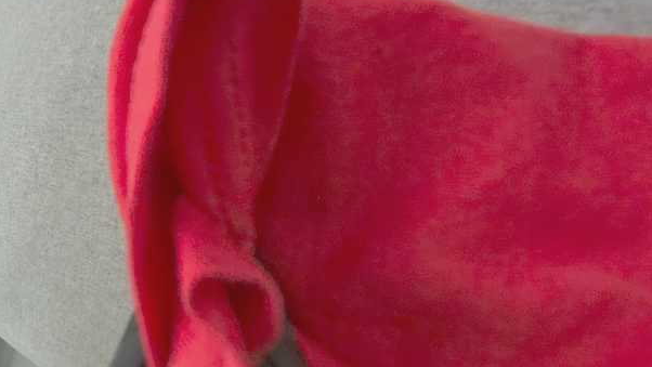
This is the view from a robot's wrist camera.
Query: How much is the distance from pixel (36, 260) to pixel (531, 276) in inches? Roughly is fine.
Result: Around 11 inches.
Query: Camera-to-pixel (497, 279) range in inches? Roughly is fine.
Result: Around 5 inches.
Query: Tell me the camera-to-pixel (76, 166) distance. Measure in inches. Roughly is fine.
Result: Around 12 inches.
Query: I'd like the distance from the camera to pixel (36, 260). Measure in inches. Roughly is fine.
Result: Around 12 inches.
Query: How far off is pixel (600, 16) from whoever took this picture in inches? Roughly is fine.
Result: Around 7 inches.
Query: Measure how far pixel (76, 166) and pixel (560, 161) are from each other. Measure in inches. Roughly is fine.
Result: Around 10 inches.
